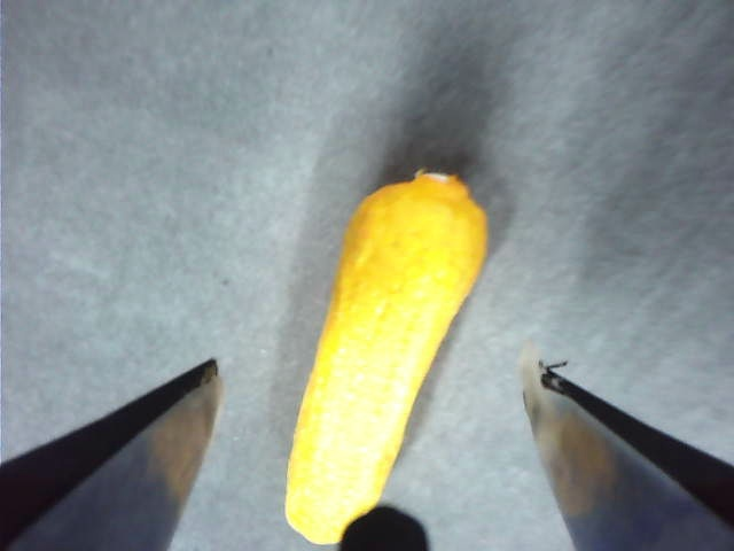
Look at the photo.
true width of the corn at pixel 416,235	34mm.
